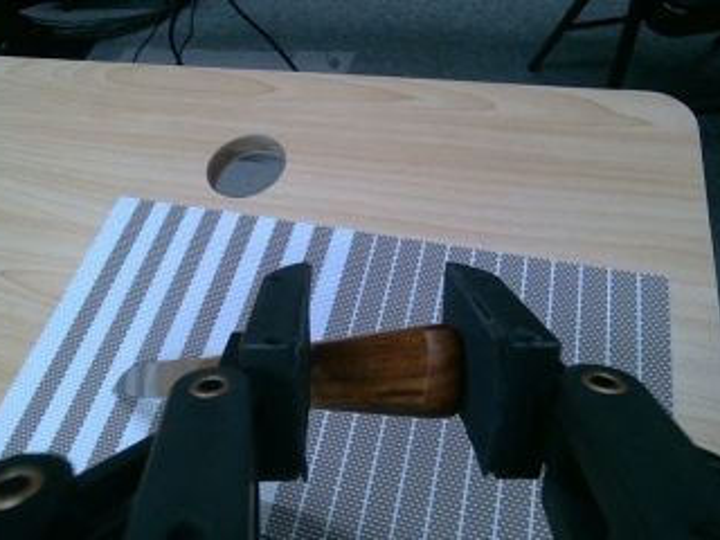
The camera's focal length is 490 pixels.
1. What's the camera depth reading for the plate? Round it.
plate not visible
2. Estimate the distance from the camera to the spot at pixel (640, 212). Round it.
25 cm
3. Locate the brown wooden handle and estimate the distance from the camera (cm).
(383, 372), 9 cm
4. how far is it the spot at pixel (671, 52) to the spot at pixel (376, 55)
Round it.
72 cm
